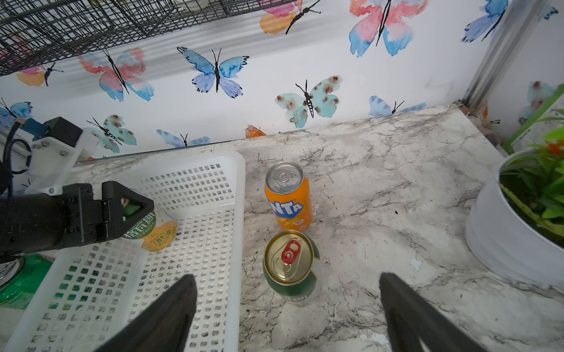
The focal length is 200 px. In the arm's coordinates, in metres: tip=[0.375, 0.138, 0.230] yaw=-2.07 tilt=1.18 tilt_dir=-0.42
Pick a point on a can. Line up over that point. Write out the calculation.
Can: at (292, 265)
Going straight down, the gripper lands at: (313, 331)
Offset right in the picture ≈ -0.010 m
Offset up in the picture ≈ 0.043 m
Picture right, in the arm's axes = (cos(yaw), sin(yaw)) = (cos(-2.07), sin(-2.07)) = (-0.479, -0.878)
Picture up, in the arm's axes = (-sin(yaw), cos(yaw)) = (0.878, -0.479)
Move = offset right · picture right + offset up · picture up = -0.010 · (-0.479, -0.878) + 0.043 · (0.878, -0.479) = (0.043, -0.012) m
Target = tip + move = (0.375, 0.138) + (0.043, -0.012) = (0.418, 0.126) m
Length of the move = √(0.043² + (-0.012)²) = 0.045 m
Lined up before the move (within 0.02 m)? 0.045 ≥ 0.02, so no
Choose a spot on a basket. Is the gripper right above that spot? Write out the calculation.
Basket: at (104, 280)
Going straight down, the gripper lands at: (313, 331)
Offset right in the picture ≈ -0.308 m
Offset up in the picture ≈ 0.055 m
Picture right, in the arm's axes = (cos(yaw), sin(yaw)) = (cos(-2.07), sin(-2.07)) = (-0.479, -0.878)
Picture up, in the arm's axes = (-sin(yaw), cos(yaw)) = (0.878, -0.479)
Move = offset right · picture right + offset up · picture up = -0.308 · (-0.479, -0.878) + 0.055 · (0.878, -0.479) = (0.196, 0.244) m
Target = tip + move = (0.375, 0.138) + (0.196, 0.244) = (0.571, 0.382) m
Length of the move = √(0.196² + 0.244²) = 0.313 m
Lined up (within 0.02 m)? 0.313 ≥ 0.02, so no
